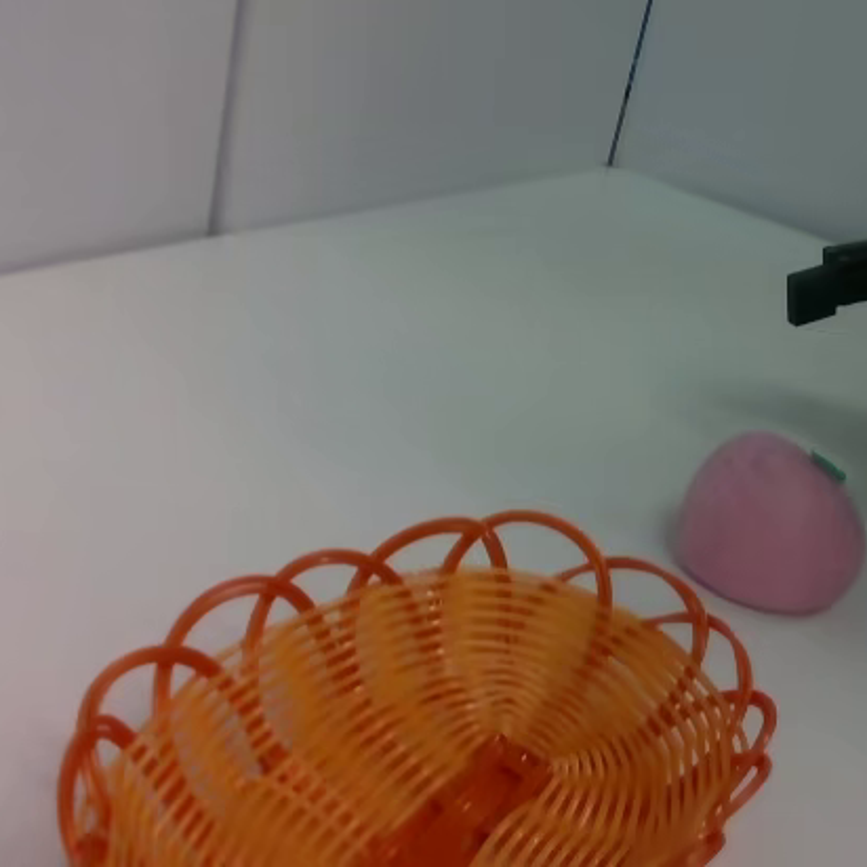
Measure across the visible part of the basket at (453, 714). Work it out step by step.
Real size ~ 14.7 cm
Edges: (89, 689), (754, 689)
Size in the image = 754 - 89 = 665 px
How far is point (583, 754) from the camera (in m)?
0.309
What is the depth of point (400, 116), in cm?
66.8
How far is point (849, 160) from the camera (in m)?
0.820
